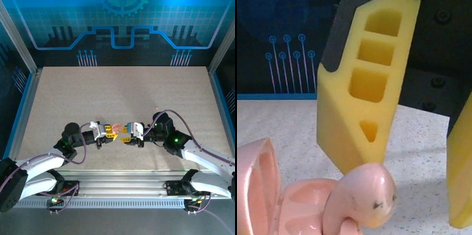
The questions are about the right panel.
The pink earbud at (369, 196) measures 1.7 centimeters across.
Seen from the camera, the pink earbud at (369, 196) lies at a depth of 6.9 centimeters.
